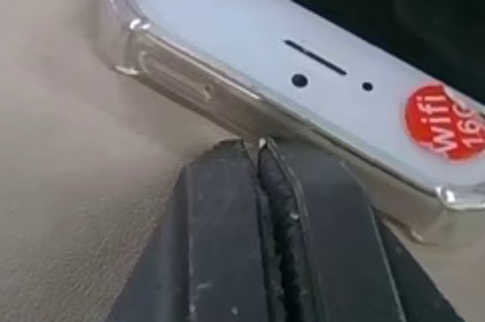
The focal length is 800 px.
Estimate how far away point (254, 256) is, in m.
0.070
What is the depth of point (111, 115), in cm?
10.6
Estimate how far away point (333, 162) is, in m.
0.093
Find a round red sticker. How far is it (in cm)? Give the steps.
Position in the image: (451, 123)
Edge pixels: (408, 99), (480, 154)
Span in the image = sqrt((480 - 408)^2 + (154 - 99)^2) = 91 px
Real span: about 1.1 cm
Depth = focal length * real span / span in the image = 800 * 1.1 / 91 = 9.7 cm
